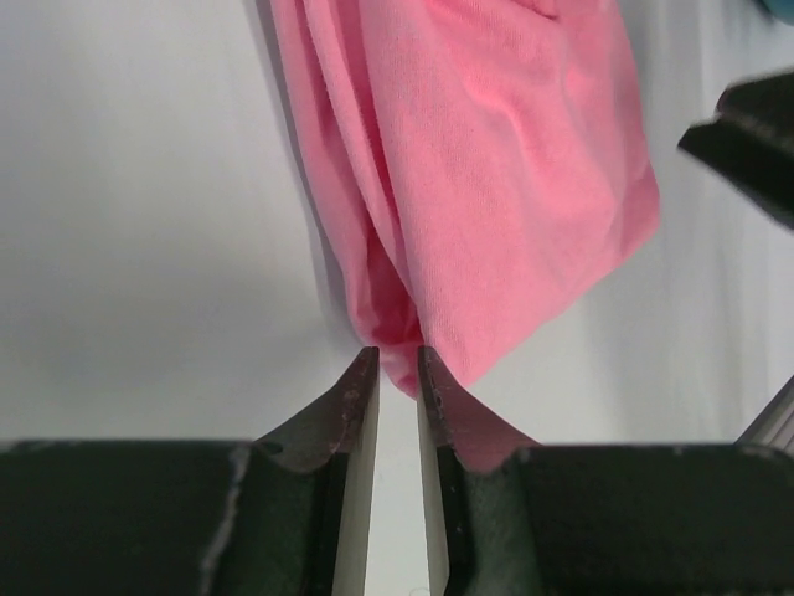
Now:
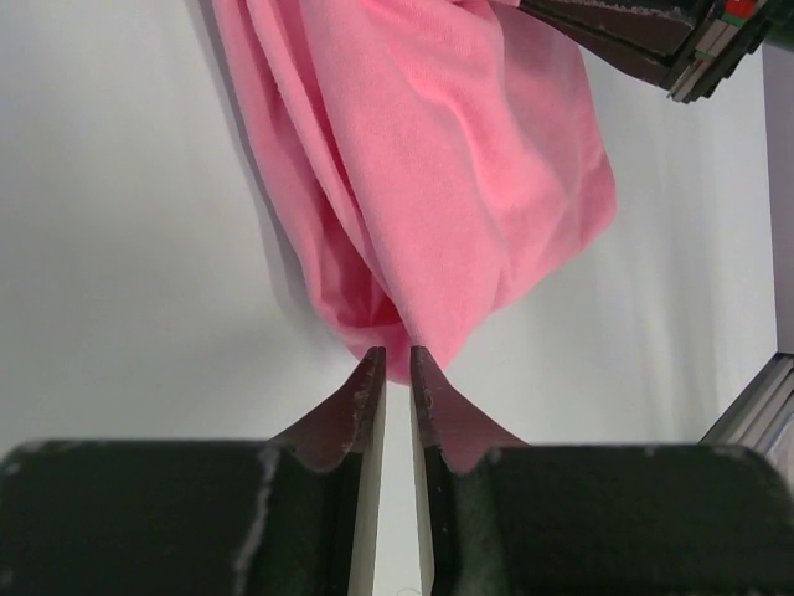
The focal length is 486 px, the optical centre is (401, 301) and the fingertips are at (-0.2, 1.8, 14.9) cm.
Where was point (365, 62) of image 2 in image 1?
[421, 64]
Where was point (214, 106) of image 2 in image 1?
[265, 109]
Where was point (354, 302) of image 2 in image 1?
[391, 316]
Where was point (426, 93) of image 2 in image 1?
[482, 100]
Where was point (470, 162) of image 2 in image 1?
[521, 174]
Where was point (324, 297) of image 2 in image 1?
[361, 311]
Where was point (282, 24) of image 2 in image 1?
[337, 19]
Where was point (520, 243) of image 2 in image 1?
[563, 261]
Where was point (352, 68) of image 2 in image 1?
[407, 70]
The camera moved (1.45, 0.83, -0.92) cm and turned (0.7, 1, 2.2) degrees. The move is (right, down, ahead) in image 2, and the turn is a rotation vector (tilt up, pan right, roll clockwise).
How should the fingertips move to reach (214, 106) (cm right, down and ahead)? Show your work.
Match in image 1: (265, 109)
Lens distortion: small
Corrected for the turn = (265, 109) rotated by (-0.7, -1, -2.2) degrees = (249, 120)
Parallax in x = 249 - 214 = 35 px
Pixels from centre = 249 - 401 = -152 px
Depth = (focal length × move right - pixels from centre × move ahead) / parallax = (486 × 1.45 - (-152) × (-0.92)) / 35 = (704.7 - 139.84) / 35 = 564.86 / 35 = 16.1 cm
Right of the camera = (x - centre x) × depth / focal length = (214 - 401) × 16.1 / 486 = -6.2 cm
Down from the camera = (y - centre y) × depth / focal length = (106 - 301) × 16.1 / 486 = -6.5 cm
Offset = (right, down, depth) - fingertips = (-6.2, -6.5, 16.1) - (-0.2, 1.8, 14.9) = (-6.0, -8.3, 1.2) cm
Would the fingertips close on that exact spot? no
